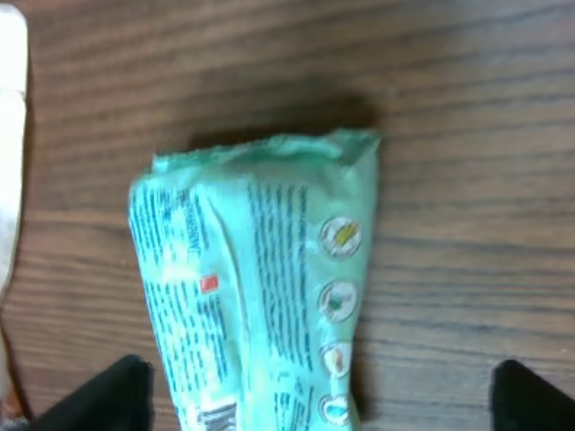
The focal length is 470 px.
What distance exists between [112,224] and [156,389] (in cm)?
7.4

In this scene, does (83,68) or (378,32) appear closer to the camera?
(378,32)

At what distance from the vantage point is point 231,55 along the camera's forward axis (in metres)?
0.15

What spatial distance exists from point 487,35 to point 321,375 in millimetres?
111

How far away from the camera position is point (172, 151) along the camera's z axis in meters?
0.17

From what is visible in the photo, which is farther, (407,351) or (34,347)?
(34,347)

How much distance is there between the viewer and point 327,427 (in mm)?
152

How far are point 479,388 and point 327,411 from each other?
0.06 metres

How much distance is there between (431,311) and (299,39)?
101 millimetres

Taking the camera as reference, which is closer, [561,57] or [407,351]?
[561,57]

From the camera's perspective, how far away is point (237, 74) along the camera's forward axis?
0.499ft

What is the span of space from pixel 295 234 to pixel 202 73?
0.243 feet

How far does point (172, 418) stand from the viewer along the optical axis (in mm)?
207

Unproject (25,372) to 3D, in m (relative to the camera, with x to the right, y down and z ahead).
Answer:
(-0.114, 0.069, 0.219)

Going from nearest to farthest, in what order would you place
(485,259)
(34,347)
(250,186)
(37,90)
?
(250,186), (485,259), (37,90), (34,347)

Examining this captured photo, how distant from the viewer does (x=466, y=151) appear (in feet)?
0.46

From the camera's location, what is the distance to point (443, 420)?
6.86 inches

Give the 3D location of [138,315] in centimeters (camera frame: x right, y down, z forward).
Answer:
(-5.8, 4.0, 19.3)

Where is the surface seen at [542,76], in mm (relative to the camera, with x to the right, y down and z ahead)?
(74, -41, 129)

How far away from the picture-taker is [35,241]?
0.635 feet

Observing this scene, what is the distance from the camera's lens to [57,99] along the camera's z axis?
0.17 meters

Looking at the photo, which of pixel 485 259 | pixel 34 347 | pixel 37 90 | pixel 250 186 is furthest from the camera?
pixel 34 347

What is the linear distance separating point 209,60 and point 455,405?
0.493 feet
